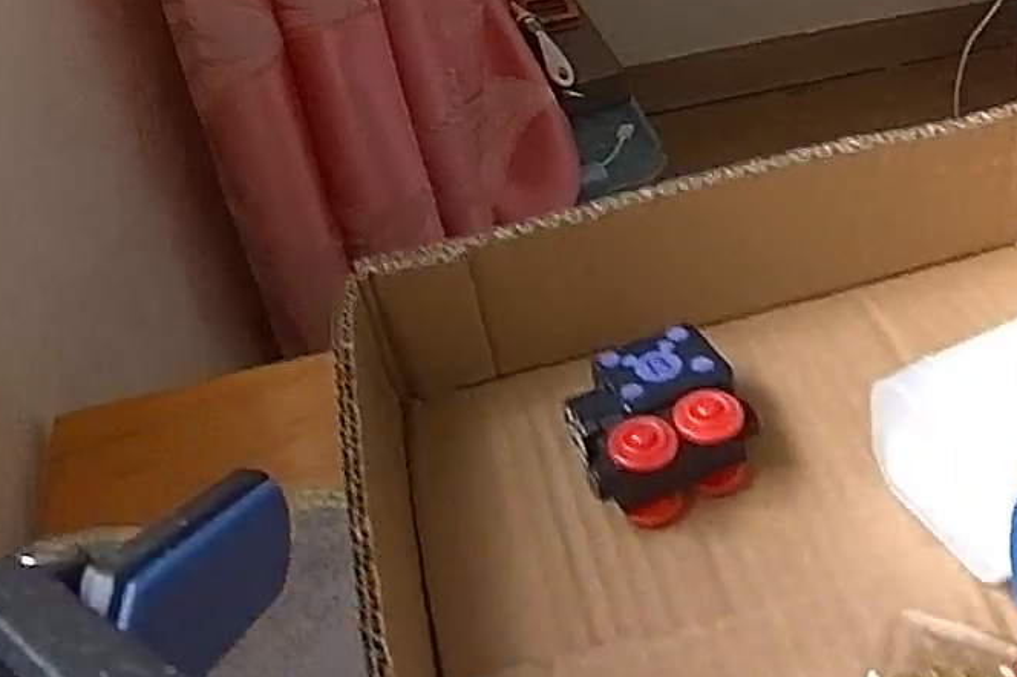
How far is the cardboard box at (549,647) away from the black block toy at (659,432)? About 0.069 meters.
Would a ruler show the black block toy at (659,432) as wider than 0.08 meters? Nope.
